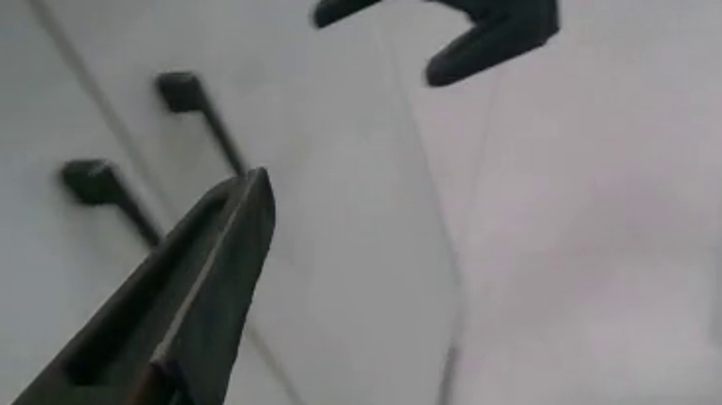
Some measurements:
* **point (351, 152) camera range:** 65 cm
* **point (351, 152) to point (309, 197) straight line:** 11 cm
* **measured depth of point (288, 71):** 53 cm
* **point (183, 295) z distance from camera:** 10 cm
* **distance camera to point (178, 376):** 9 cm
